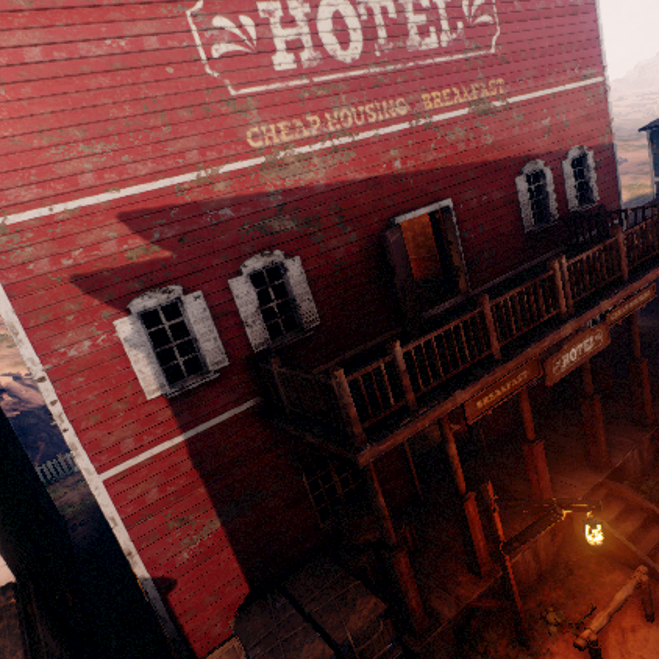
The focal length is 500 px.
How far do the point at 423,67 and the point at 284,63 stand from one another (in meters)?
3.39

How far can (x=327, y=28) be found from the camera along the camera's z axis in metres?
9.78

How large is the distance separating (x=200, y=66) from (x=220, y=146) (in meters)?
1.23

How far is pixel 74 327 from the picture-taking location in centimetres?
771

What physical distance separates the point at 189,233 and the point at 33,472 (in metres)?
11.5

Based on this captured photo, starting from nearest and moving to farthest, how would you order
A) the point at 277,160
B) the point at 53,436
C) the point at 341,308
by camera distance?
the point at 277,160
the point at 341,308
the point at 53,436

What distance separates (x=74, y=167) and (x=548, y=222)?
36.9 ft

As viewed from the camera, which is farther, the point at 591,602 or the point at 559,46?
the point at 559,46

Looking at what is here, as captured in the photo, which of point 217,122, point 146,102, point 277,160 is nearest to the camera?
point 146,102

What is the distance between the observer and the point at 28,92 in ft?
24.2

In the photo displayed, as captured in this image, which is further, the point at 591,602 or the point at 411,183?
the point at 411,183

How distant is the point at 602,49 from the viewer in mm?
14310

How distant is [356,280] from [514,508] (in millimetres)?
5288

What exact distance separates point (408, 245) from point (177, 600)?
1079cm

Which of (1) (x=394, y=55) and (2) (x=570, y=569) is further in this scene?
(1) (x=394, y=55)

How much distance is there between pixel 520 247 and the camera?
42.6 ft

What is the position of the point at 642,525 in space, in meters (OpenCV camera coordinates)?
(6.47, 4.07, 9.83)

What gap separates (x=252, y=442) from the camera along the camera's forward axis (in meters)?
9.27

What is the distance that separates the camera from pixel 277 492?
9563 mm

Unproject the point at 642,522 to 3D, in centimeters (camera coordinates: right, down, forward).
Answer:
(625, 386, 949)

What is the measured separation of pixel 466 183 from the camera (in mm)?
11854

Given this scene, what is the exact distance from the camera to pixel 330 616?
789cm

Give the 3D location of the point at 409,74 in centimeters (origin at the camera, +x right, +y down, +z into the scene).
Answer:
(171, -532, 1086)
